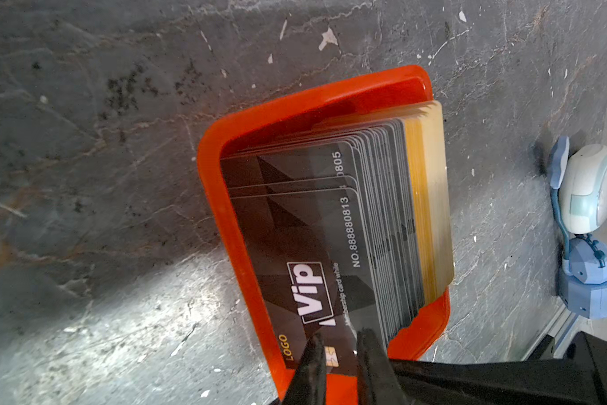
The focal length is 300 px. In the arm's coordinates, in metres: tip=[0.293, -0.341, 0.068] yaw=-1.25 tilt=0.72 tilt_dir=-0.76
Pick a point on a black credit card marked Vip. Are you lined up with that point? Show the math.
Black credit card marked Vip: pixel (313, 300)
Going straight down, the gripper lands at: (282, 298)
Offset right in the image ≈ 0.010 m
Offset up in the image ≈ 0.001 m
Image right, in the arm's axes = (cos(yaw), sin(yaw)) = (cos(-1.25), sin(-1.25)) = (0.315, -0.949)
Image up, in the arm's axes = (-sin(yaw), cos(yaw)) = (0.949, 0.315)
Move = offset right × image right + offset up × image up = 0.010 × (0.315, -0.949) + 0.001 × (0.949, 0.315) = (0.004, -0.009) m
Goal = tip + move = (0.293, -0.341) + (0.004, -0.009) = (0.297, -0.350) m
Length of the move = √(0.004² + (-0.009)²) = 0.010 m
Lined up (within 0.02 m)? 0.010 < 0.02, so yes
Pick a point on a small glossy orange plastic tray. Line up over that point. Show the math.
Small glossy orange plastic tray: pixel (399, 87)
Going straight down, the gripper lands at: (282, 298)
Offset right in the image ≈ 0.040 m
Offset up in the image ≈ 0.082 m
Image right, in the arm's axes = (cos(yaw), sin(yaw)) = (cos(-1.25), sin(-1.25)) = (0.315, -0.949)
Image up, in the arm's axes = (-sin(yaw), cos(yaw)) = (0.949, 0.315)
Move = offset right × image right + offset up × image up = 0.040 × (0.315, -0.949) + 0.082 × (0.949, 0.315) = (0.090, -0.012) m
Goal = tip + move = (0.293, -0.341) + (0.090, -0.012) = (0.383, -0.353) m
Length of the move = √(0.090² + (-0.012)²) = 0.091 m
Lined up to begin with (within 0.02 m)? 0.091 ≥ 0.02, so no
